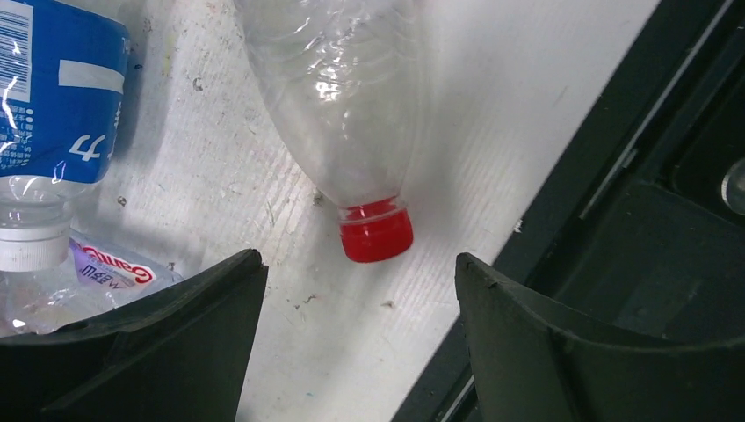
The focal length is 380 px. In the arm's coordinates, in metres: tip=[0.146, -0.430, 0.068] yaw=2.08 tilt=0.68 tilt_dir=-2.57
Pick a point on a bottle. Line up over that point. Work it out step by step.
Bottle: pixel (63, 44)
Spot straight below the gripper: (359, 250)
Gap right in the image ≈ -0.109 m
Gap up in the image ≈ 0.080 m
Image right, in the arm's axes = (cos(yaw), sin(yaw)) = (cos(2.08), sin(2.08)) = (-0.487, 0.873)
Image up, in the arm's axes = (-sin(yaw), cos(yaw)) = (-0.873, -0.487)
Move = gap right × image right + gap up × image up = -0.109 × (-0.487, 0.873) + 0.080 × (-0.873, -0.487) = (-0.017, -0.134) m
New position = tip + move = (0.146, -0.430) + (-0.017, -0.134) = (0.129, -0.564) m
Distance to move = √((-0.017)² + (-0.134)²) = 0.135 m
Lined up before moving (within 0.02 m)? 0.135 ≥ 0.02, so no
